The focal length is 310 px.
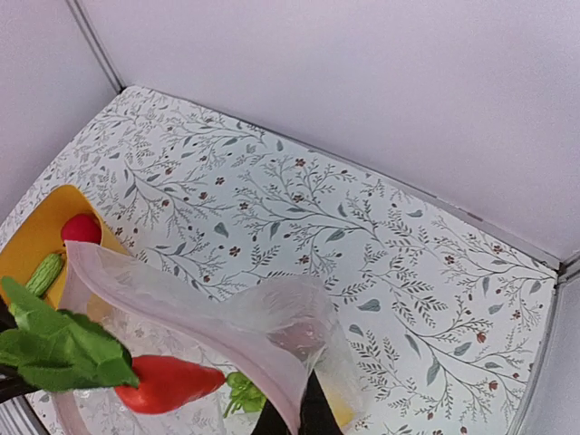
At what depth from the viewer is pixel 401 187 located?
49.8 cm

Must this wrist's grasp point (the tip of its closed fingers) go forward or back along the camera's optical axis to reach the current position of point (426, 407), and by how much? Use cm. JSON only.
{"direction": "forward", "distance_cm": 23.0}

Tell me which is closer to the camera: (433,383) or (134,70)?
(433,383)

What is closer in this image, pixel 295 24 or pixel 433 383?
pixel 433 383

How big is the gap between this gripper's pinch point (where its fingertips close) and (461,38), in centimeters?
35.5

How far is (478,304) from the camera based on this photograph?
0.38m

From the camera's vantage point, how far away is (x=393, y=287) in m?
0.41

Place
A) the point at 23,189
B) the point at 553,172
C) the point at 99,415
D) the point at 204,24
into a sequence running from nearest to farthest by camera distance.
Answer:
1. the point at 553,172
2. the point at 99,415
3. the point at 204,24
4. the point at 23,189

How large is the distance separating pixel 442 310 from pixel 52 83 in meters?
1.00

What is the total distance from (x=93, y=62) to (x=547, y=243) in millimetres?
1145

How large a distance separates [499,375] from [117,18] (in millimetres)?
1003

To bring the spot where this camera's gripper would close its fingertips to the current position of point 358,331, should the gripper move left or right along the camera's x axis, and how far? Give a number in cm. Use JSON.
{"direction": "right", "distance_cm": 8.9}

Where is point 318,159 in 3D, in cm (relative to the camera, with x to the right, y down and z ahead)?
(4.8, -9.8, 53.9)

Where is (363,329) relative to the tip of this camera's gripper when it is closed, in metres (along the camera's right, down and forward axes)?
(0.096, 0.101, 0.296)

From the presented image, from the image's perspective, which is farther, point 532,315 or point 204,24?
point 204,24

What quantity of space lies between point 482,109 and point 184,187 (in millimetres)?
495

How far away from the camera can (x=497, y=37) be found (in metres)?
0.24

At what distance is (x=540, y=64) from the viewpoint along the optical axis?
227mm

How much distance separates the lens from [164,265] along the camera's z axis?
466 millimetres

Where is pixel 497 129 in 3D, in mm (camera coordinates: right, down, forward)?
(265, -111, 325)

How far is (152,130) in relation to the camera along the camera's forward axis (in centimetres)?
63.8

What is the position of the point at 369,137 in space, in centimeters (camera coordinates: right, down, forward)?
(12.7, -12.7, 48.3)

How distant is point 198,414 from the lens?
0.34 metres

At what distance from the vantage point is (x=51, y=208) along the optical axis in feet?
1.44

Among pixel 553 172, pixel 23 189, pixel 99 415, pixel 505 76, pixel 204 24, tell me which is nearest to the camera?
pixel 505 76

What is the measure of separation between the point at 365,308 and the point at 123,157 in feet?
1.89

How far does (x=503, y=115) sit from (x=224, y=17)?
1.422 feet
